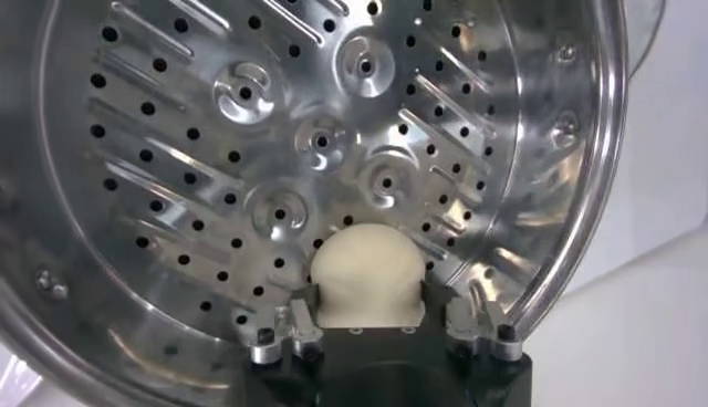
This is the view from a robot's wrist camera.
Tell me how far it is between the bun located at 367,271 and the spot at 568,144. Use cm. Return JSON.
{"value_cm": 14.5}
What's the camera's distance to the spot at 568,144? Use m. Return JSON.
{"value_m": 0.220}
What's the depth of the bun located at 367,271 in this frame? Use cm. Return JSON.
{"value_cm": 22.7}
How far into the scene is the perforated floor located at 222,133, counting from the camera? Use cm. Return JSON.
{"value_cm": 20.3}
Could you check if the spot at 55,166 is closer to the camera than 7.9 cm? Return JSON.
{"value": false}
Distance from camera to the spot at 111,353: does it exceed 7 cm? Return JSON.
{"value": true}
